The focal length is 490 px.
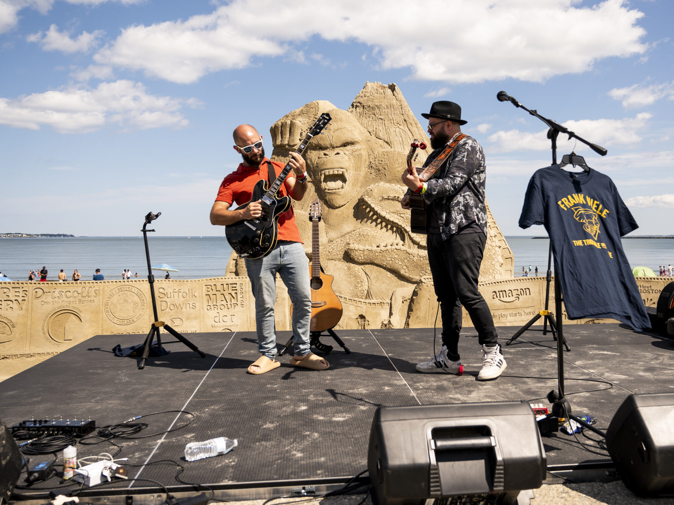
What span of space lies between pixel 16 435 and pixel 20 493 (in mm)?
738

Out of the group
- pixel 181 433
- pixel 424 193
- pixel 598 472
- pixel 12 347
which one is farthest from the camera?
pixel 12 347

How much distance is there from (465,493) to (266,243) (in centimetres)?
233

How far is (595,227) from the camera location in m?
2.77

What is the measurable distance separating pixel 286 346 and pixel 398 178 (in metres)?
8.72

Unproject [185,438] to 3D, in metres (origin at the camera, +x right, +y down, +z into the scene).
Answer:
(-0.80, 0.98, 2.56)

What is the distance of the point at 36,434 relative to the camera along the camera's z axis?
263 cm

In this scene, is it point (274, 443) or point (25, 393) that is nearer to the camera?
point (274, 443)

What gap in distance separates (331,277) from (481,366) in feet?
5.99

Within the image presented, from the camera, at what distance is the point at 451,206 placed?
337 centimetres

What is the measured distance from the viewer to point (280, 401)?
3.11 m

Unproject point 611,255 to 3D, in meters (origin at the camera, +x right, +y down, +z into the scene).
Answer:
(1.53, 0.01, 2.73)

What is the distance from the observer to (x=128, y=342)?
5.38m

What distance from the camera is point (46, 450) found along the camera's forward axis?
7.92 feet

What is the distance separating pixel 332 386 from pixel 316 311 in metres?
1.33

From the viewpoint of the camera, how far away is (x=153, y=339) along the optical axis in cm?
457

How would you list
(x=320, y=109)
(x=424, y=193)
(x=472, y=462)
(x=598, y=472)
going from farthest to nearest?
(x=320, y=109) > (x=424, y=193) > (x=598, y=472) > (x=472, y=462)

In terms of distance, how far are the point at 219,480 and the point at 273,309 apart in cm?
180

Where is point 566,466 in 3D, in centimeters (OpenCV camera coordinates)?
(103, 96, 219)

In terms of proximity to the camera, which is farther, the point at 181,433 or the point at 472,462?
the point at 181,433

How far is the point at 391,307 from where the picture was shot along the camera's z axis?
36.9 ft

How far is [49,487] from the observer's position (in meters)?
2.08

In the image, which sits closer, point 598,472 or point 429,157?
point 598,472
